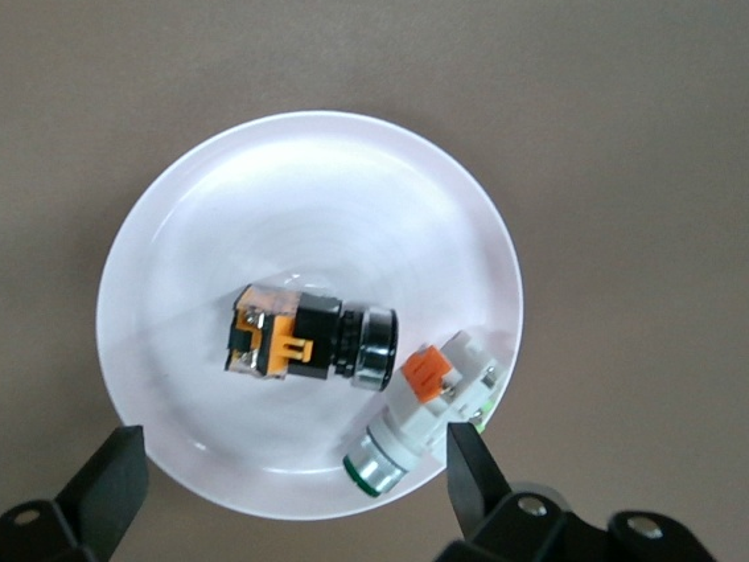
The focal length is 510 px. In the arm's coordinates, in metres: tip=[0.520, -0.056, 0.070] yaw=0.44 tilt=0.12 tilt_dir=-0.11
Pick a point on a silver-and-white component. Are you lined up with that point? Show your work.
Silver-and-white component: pixel (423, 409)
Spot straight below the gripper: (289, 378)
Offset right in the picture ~ 0.055 m
Offset up in the picture ~ -0.019 m
Picture right, in the arm's axes = (cos(yaw), sin(yaw)) = (cos(0.44), sin(0.44)) = (0.905, 0.426)
Picture up, in the arm's axes = (-sin(yaw), cos(yaw)) = (-0.426, 0.905)
Move = offset right * picture right + offset up * picture up = 0.055 * (0.905, 0.426) + (-0.019) * (-0.426, 0.905) = (0.058, 0.006) m
New position = tip + move = (0.520, -0.056) + (0.058, 0.006) = (0.578, -0.050) m
Length of the move = sqrt(0.058**2 + 0.006**2) = 0.058 m
Lined up (within 0.02 m)? 0.058 >= 0.02, so no
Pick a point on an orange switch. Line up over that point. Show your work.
Orange switch: pixel (307, 339)
Spot straight below the gripper: (289, 378)
Offset right in the picture ~ 0.006 m
Offset up in the picture ~ 0.016 m
Picture right, in the arm's axes = (cos(yaw), sin(yaw)) = (cos(0.44), sin(0.44)) = (0.905, 0.426)
Picture up, in the arm's axes = (-sin(yaw), cos(yaw)) = (-0.426, 0.905)
Move = offset right * picture right + offset up * picture up = 0.006 * (0.905, 0.426) + 0.016 * (-0.426, 0.905) = (-0.001, 0.017) m
New position = tip + move = (0.520, -0.056) + (-0.001, 0.017) = (0.519, -0.039) m
Length of the move = sqrt((-0.001)**2 + 0.017**2) = 0.017 m
Lined up before moving (within 0.02 m)? 0.017 < 0.02, so yes
